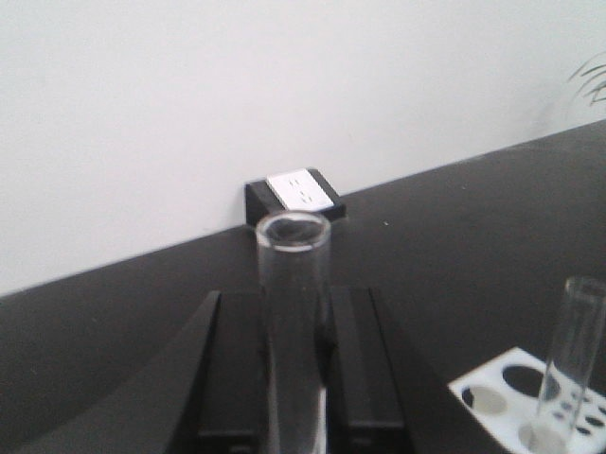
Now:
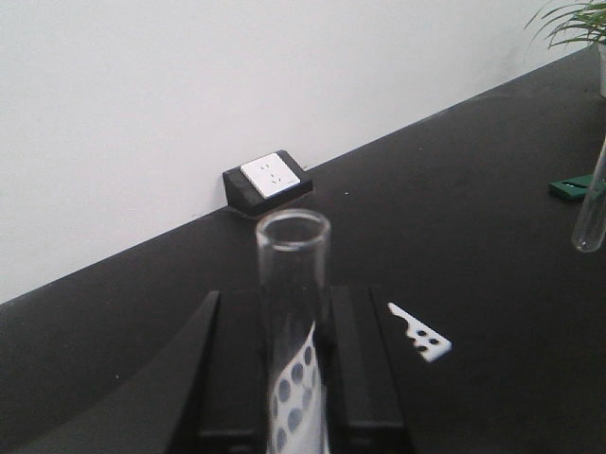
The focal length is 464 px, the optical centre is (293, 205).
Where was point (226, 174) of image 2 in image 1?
[249, 185]
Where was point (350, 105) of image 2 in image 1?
[390, 131]
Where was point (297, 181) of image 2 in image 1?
[331, 203]
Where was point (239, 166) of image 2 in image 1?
[264, 178]
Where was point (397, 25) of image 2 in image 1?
[446, 54]
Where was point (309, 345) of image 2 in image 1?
moved
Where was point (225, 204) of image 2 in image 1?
[244, 222]
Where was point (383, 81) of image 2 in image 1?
[425, 112]
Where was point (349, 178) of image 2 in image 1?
[387, 208]
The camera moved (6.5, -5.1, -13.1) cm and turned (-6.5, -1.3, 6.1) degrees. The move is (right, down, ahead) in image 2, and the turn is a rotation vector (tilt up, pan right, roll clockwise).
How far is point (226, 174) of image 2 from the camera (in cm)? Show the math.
In image 1: (249, 185)
Lens distortion: small
Corrected for the turn = (249, 185) rotated by (6.5, 1.3, -6.1) degrees = (254, 136)
Shift in y = 136 − 174 = -38 px
Pixels from centre = 136 − 205 = -69 px
Depth = (focal length × move down − pixels from centre × move ahead) ÷ shift = (464 × (-5.1) − (-69) × (-13.1)) ÷ (-38) = (-2366.4 − 903.9) ÷ (-38) = -3270.3 ÷ (-38) = 86.1 cm
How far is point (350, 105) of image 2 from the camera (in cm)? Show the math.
In image 1: (390, 131)
Lens distortion: small
Corrected for the turn = (390, 131) rotated by (6.5, 1.3, -6.1) degrees = (392, 64)
Shift in x = 392 − 350 = 42 px
Pixels from centre = 392 − 293 = 99 px
Depth = (focal length × move right − pixels from centre × move ahead) ÷ shift = (464 × 6.5 − 99 × (-13.1)) ÷ 42 = (3016 − (-1296.9)) ÷ 42 = 4312.9 ÷ 42 = 102.7 cm
